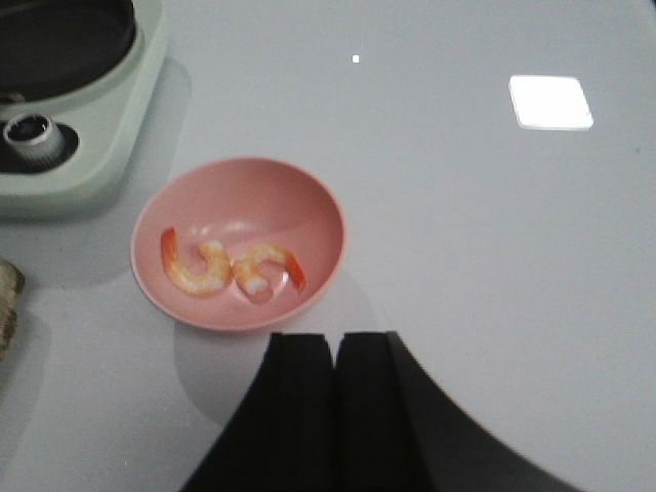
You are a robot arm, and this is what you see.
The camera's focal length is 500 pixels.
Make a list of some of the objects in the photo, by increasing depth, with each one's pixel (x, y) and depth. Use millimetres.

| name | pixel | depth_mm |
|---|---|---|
| shrimp | [216, 275] | 351 |
| shrimp | [248, 276] | 352 |
| light green electric stove | [67, 153] | 355 |
| pink bowl | [242, 203] | 372 |
| black pan | [49, 48] | 424 |
| white square | [538, 101] | 480 |

